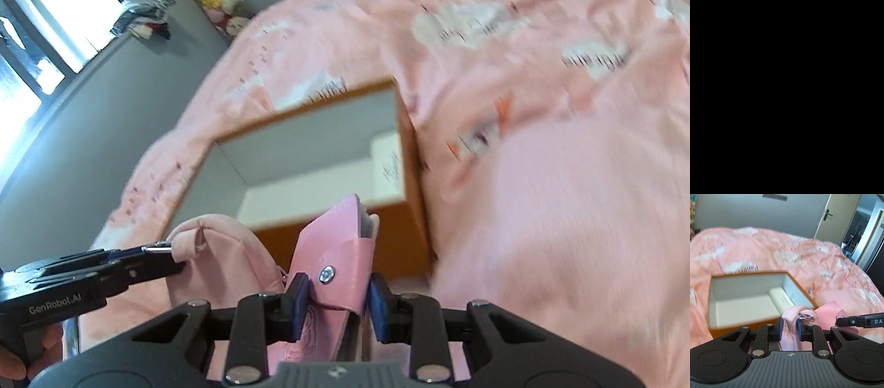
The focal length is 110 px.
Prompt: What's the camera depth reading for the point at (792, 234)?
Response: About 187.7 cm

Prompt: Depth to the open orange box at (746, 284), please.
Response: About 39.3 cm

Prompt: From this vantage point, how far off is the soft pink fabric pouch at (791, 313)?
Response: About 14.7 cm

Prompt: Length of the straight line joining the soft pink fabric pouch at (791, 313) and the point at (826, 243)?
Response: About 128.8 cm

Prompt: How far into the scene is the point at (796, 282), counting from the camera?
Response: About 40.4 cm

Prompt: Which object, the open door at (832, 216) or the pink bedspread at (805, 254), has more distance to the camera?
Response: The open door

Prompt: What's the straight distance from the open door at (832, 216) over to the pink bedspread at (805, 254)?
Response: About 160.8 cm

